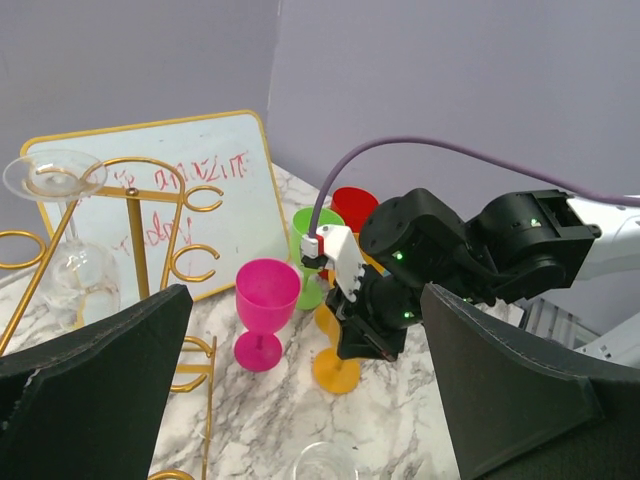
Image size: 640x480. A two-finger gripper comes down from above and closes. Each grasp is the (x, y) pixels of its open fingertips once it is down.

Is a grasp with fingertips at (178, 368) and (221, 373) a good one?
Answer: Yes

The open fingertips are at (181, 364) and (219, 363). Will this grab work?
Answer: Yes

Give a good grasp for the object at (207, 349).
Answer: [[198, 360], [223, 362]]

